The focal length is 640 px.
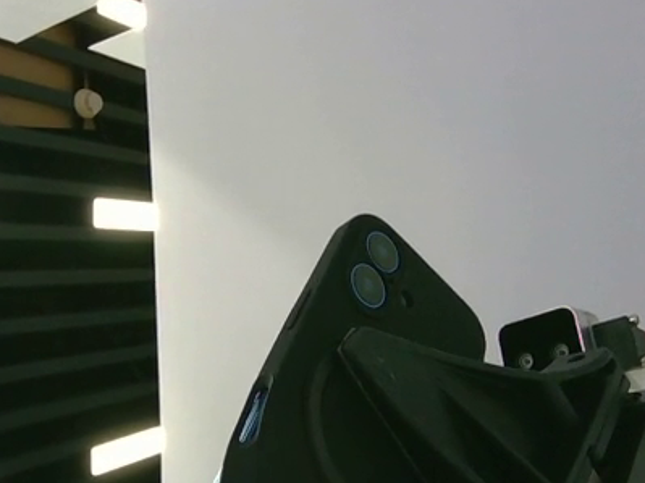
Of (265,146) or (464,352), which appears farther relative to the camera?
(265,146)

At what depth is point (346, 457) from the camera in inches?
6.62

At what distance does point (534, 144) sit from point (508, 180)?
1.30 inches

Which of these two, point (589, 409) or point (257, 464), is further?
point (589, 409)

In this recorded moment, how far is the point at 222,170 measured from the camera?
666mm

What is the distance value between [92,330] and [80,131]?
852 mm

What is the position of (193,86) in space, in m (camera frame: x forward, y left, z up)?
(0.687, 0.140, 0.167)

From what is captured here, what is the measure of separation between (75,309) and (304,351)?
106.41 inches

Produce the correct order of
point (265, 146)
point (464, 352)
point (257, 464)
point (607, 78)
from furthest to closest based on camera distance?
point (265, 146) > point (607, 78) > point (464, 352) > point (257, 464)

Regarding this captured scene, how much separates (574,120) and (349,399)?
41.3cm

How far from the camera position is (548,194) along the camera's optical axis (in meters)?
0.529

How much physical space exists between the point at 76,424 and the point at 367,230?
2.714m

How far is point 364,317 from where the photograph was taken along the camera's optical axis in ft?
0.633

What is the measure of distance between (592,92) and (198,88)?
1.248 feet

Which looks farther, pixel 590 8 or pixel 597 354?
pixel 590 8

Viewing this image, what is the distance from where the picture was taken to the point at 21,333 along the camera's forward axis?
2402mm

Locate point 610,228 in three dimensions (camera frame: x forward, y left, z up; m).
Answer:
(0.515, -0.218, 0.009)

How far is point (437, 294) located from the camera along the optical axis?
21.7 centimetres

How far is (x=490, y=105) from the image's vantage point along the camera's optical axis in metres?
0.550

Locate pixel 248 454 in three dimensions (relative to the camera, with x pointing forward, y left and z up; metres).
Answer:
(0.150, 0.018, -0.052)

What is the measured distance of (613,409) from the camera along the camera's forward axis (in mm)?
236

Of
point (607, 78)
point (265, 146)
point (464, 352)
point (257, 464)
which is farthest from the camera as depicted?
point (265, 146)

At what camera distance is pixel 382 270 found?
0.205 meters
